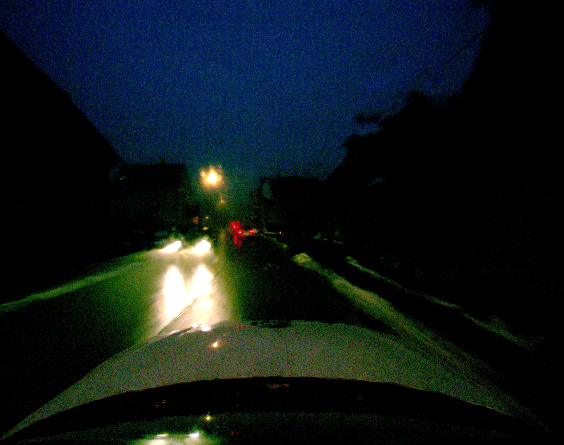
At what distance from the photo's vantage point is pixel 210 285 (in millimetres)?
6416

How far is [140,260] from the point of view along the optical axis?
34.5 feet

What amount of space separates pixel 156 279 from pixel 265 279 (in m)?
3.22

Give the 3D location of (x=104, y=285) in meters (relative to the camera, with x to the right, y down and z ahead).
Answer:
(-4.77, 1.67, 6.37)

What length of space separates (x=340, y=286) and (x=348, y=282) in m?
0.29

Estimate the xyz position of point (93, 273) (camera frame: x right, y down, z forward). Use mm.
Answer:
(-5961, 1574, 7457)

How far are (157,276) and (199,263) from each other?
8.42 ft

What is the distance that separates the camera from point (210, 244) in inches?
480

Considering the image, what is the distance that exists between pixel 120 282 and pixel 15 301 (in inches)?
86.6

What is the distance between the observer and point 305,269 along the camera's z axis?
894cm

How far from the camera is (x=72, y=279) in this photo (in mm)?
6523

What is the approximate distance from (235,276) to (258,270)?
148 centimetres

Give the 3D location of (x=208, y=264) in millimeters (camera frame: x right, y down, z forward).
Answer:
(-3033, 1708, 10048)

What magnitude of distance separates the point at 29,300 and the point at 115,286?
1.64m

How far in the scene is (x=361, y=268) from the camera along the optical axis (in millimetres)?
9261

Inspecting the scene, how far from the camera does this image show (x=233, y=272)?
823 centimetres

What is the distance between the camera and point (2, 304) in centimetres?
446

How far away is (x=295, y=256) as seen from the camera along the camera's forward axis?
11.2m
